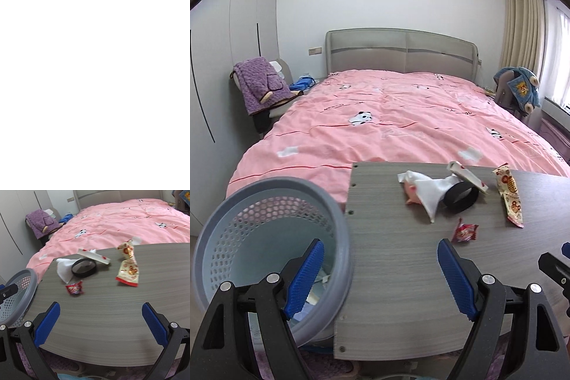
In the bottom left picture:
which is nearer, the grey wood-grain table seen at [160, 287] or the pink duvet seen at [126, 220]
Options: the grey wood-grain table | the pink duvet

the grey wood-grain table

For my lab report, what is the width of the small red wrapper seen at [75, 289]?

2.4 cm

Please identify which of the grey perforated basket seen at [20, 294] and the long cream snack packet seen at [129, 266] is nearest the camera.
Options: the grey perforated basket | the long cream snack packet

the long cream snack packet

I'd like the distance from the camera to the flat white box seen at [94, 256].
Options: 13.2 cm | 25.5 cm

25.5 cm

